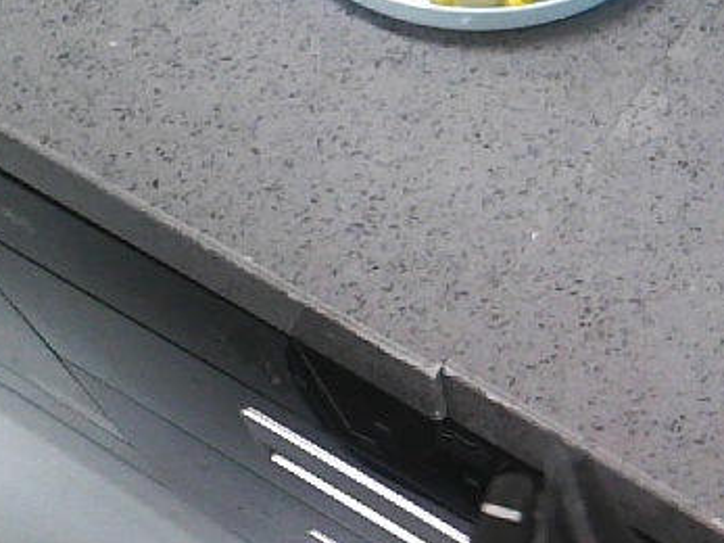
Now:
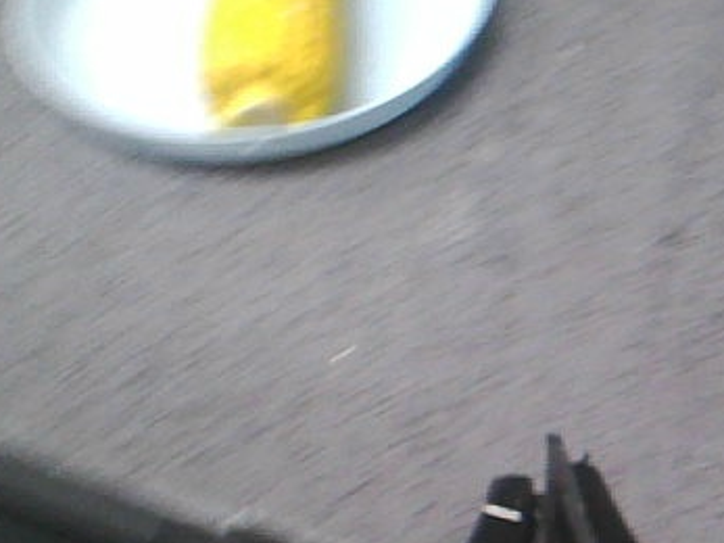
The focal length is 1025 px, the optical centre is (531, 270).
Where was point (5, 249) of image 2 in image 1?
[239, 85]
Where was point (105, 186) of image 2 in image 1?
[329, 36]
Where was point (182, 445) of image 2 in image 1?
[392, 296]
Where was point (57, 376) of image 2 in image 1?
[285, 215]
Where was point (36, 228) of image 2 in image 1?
[267, 69]
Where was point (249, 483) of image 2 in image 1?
[449, 340]
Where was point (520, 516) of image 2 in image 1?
on the gripper
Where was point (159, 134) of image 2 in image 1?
out of view
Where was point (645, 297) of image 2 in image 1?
out of view
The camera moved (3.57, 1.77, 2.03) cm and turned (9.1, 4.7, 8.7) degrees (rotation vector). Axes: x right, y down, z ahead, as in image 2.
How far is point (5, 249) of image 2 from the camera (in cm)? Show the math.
In image 1: (239, 85)
Lens distortion: small
Without the rotation = (239, 85) rotated by (-9.1, -4.7, -8.7) degrees = (137, 300)
Disparity in x = 137 − 5 = 132 px
Pixels from centre = 137 − 531 = -394 px
Depth = (focal length × move right − pixels from centre × move ahead) / disparity = (1025 × 3.57 − (-394) × 2.03) / 132 = (3659.25 − (-799.82)) / 132 = 4459.07 / 132 = 33.8 cm
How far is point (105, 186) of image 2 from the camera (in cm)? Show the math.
In image 1: (329, 36)
Lens distortion: small
Without the rotation = (329, 36) rotated by (-9.1, -4.7, -8.7) degrees = (224, 238)
Disparity in x = 224 − 105 = 119 px
Pixels from centre = 224 − 531 = -307 px
Depth = (focal length × move right − pixels from centre × move ahead) / disparity = (1025 × 3.57 − (-307) × 2.03) / 119 = (3659.25 − (-623.21)) / 119 = 4282.46 / 119 = 36.0 cm
